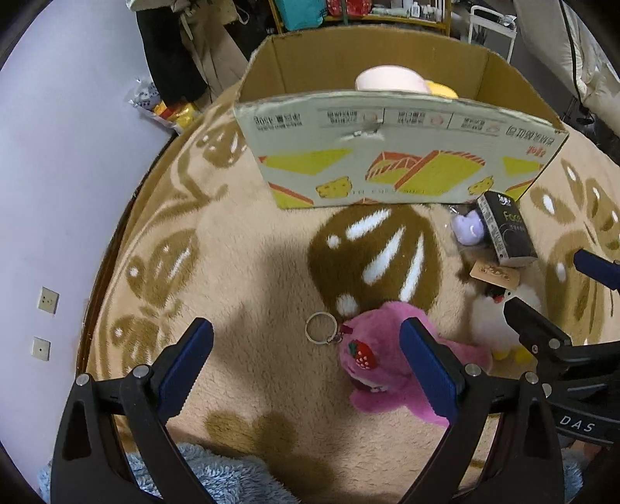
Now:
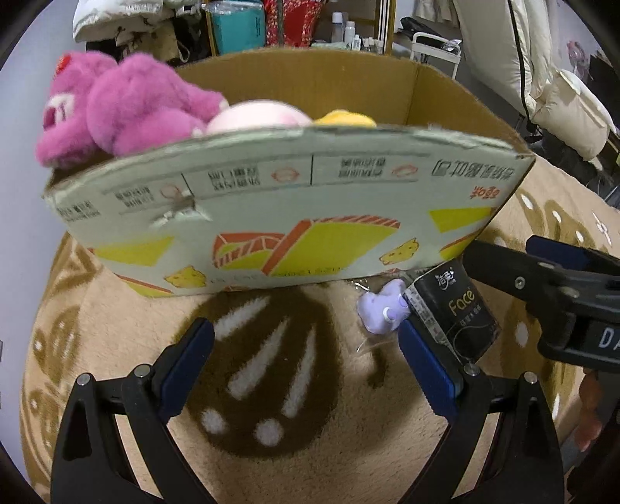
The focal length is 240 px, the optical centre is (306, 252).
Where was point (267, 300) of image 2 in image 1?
[389, 212]
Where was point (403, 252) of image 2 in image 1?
[483, 186]
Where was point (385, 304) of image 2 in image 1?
[471, 223]
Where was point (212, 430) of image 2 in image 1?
[346, 313]
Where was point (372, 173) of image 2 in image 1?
[477, 127]
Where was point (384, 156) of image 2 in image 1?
[484, 119]
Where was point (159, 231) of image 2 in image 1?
[342, 144]
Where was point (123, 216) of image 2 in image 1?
[321, 129]
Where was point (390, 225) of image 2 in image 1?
[479, 163]
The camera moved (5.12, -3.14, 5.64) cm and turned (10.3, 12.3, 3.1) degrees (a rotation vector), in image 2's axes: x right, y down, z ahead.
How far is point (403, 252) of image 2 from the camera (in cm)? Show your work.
Same point in image 1: (483, 186)
Lens distortion: too large to triangulate
Depth ≈ 13.6 cm
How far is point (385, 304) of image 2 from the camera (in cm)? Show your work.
Same point in image 1: (471, 223)
Lens distortion: too large to triangulate
Depth ≈ 14.2 cm
